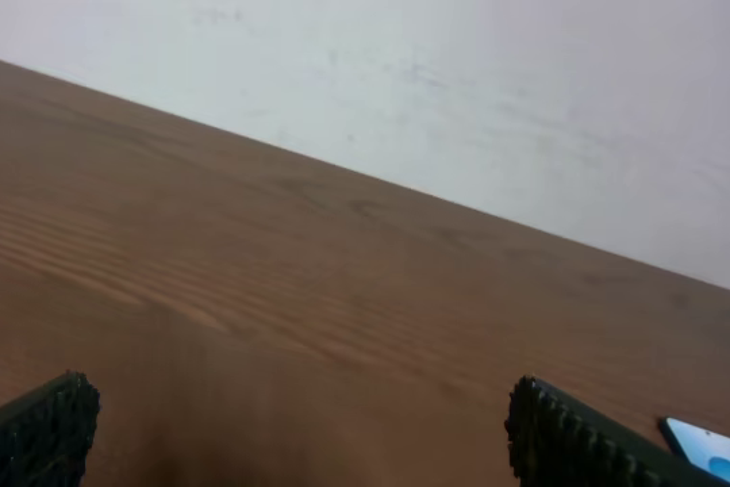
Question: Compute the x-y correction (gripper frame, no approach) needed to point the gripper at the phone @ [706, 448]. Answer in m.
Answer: Move the gripper 0.315 metres to the right and 0.223 metres down.

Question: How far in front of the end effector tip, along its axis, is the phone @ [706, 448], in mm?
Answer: About 167 millimetres, forward only.

